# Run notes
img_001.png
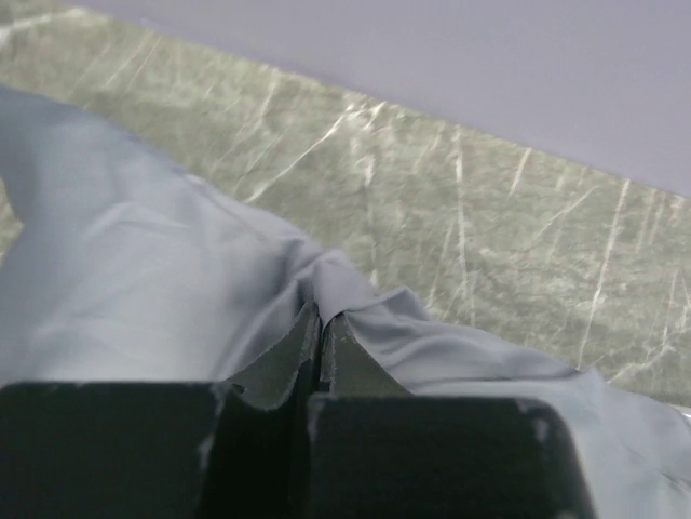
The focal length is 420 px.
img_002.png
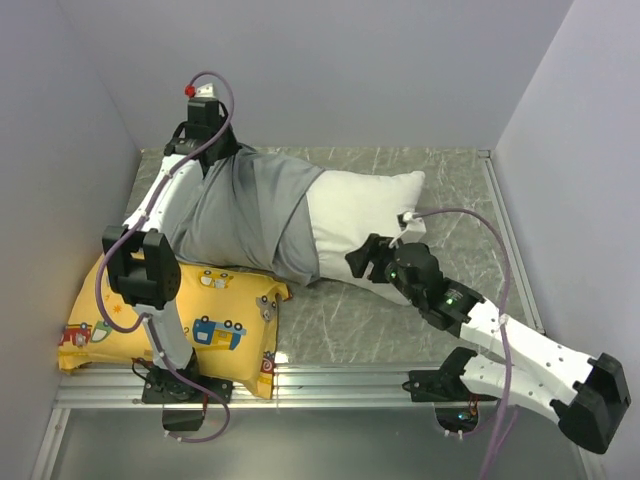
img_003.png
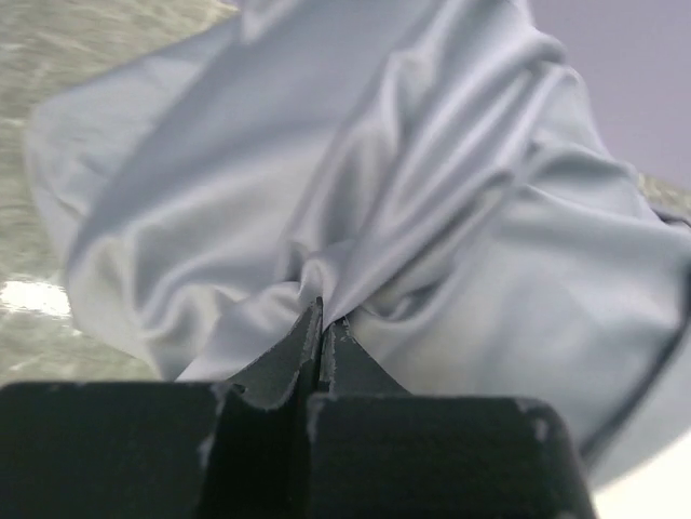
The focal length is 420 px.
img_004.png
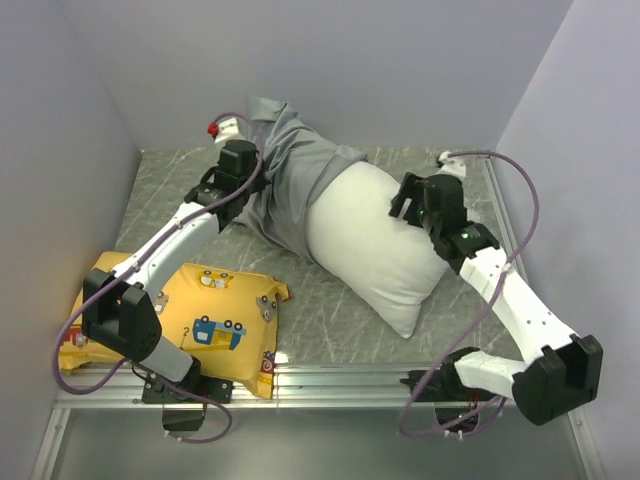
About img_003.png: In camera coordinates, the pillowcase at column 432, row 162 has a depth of 18 centimeters.
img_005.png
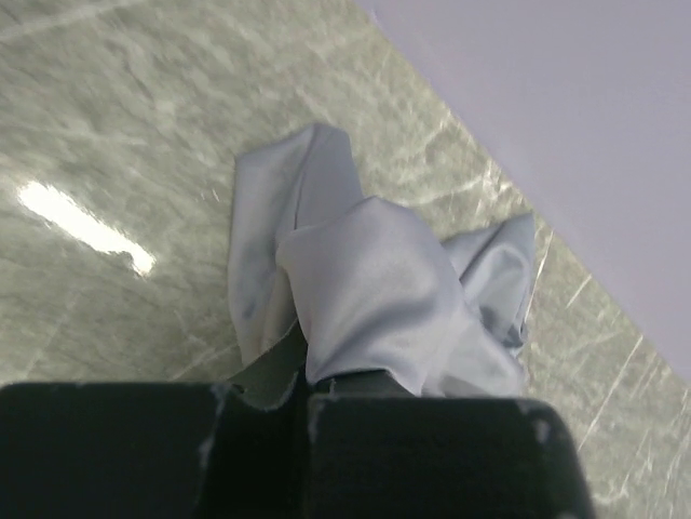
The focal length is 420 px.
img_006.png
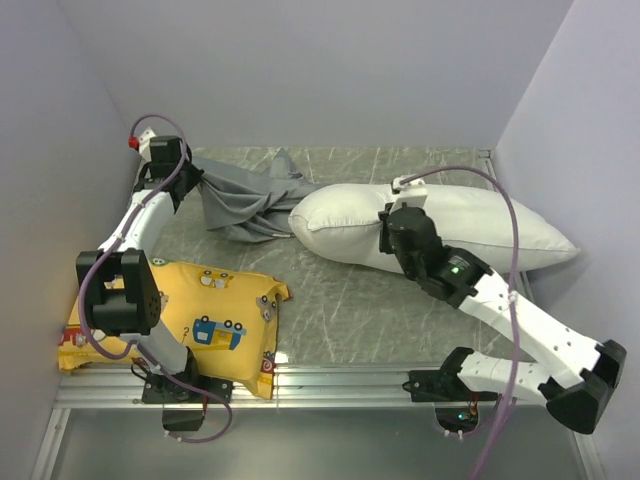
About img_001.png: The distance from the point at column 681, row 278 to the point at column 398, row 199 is 40 centimeters.
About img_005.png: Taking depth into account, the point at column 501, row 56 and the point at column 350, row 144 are 14 centimeters apart.
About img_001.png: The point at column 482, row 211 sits 44 centimeters from the camera.
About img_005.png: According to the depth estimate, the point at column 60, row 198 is 26 centimeters from the camera.
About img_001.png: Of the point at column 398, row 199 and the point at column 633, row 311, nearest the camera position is the point at column 398, row 199.
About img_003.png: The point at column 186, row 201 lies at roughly 22 centimeters from the camera.
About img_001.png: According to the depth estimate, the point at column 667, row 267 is 52 centimeters from the camera.
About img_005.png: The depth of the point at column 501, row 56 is 34 centimeters.
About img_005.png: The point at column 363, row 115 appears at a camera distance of 36 centimeters.
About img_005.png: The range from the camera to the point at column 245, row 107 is 31 centimeters.
